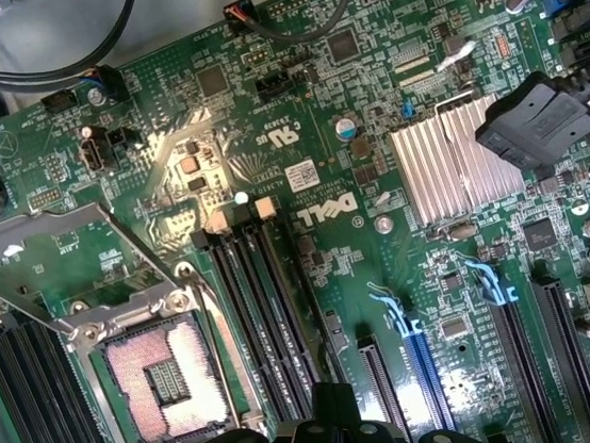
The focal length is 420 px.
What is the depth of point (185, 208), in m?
0.193
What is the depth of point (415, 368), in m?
0.189
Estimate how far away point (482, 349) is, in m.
0.190
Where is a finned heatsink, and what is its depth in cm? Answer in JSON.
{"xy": [452, 170], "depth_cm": 17.2}
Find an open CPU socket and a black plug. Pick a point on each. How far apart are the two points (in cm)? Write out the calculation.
Open CPU socket: pixel (163, 379), depth ≈ 20.1 cm
Black plug: pixel (542, 124), depth ≈ 11.3 cm
Gap across the image ≈ 16.5 cm
Depth gap = 20.1 − 11.3 = 8.8 cm
Straight-line distance = √(gap across the image² + depth gap²) = √(16.5² + 8.8²) = 18.7 cm
